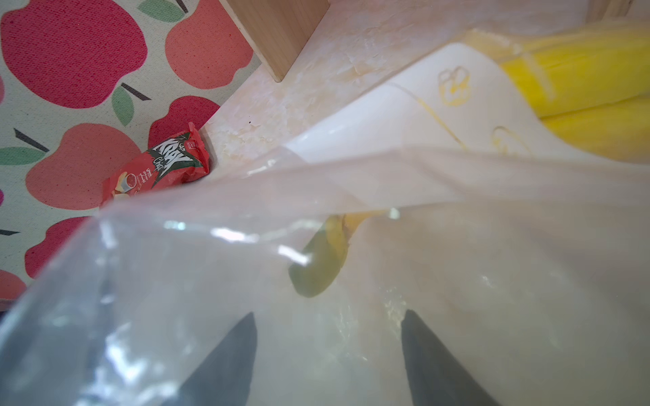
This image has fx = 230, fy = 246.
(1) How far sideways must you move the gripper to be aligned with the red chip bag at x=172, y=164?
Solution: 24.9 centimeters to the left
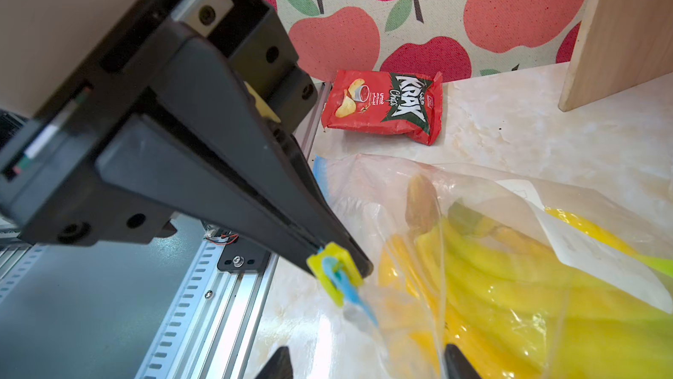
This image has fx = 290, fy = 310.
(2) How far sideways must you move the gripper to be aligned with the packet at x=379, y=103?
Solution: 2.3 centimeters to the right
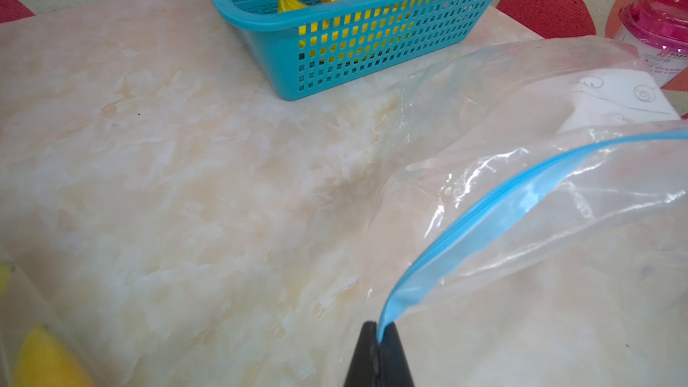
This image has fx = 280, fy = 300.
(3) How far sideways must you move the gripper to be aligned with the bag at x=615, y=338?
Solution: 18.2 centimeters to the right
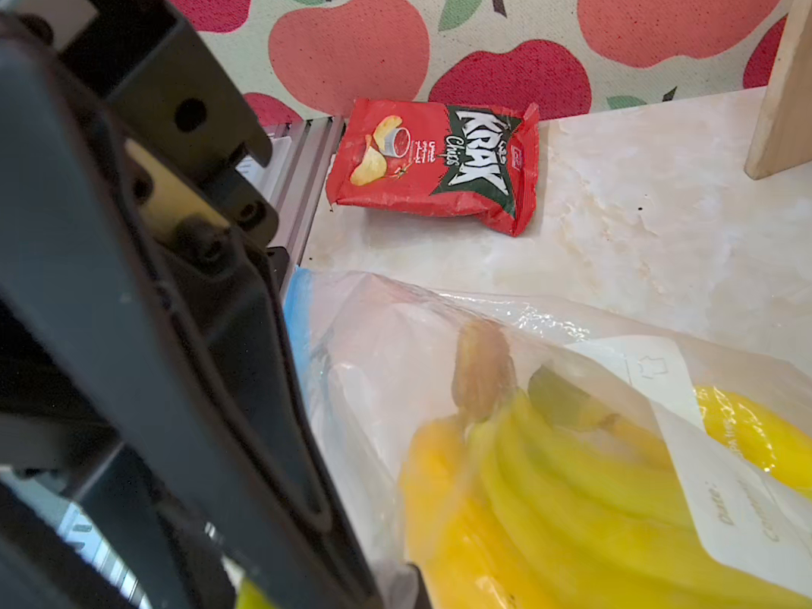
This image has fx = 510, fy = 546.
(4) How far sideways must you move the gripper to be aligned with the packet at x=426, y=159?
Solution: 3.3 centimeters to the right
